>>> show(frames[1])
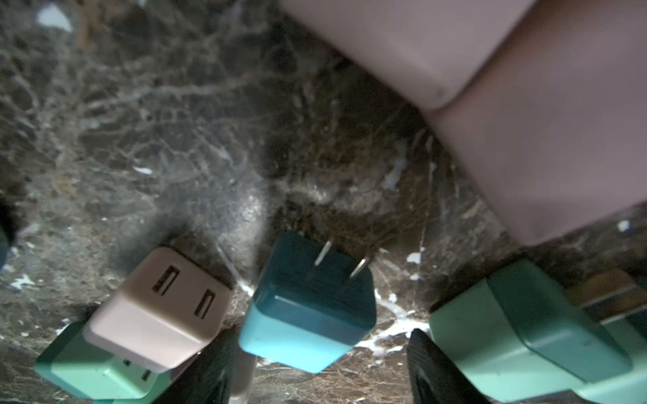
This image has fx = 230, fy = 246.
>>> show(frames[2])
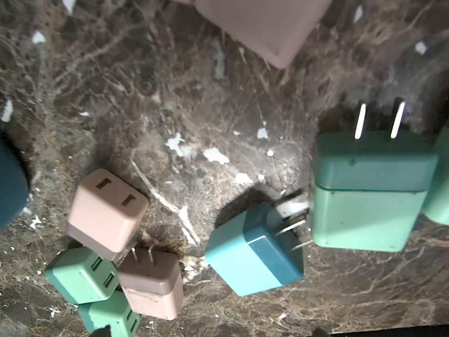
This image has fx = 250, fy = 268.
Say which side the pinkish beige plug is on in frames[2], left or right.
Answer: Left.
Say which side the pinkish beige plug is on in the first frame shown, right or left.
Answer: Left.
